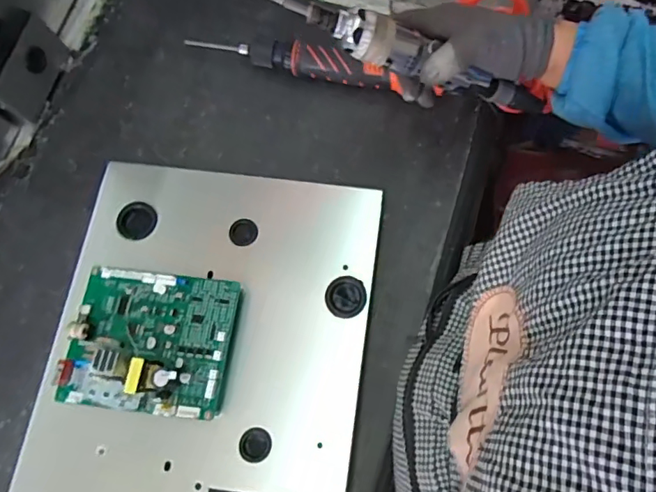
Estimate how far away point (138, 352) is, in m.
0.46
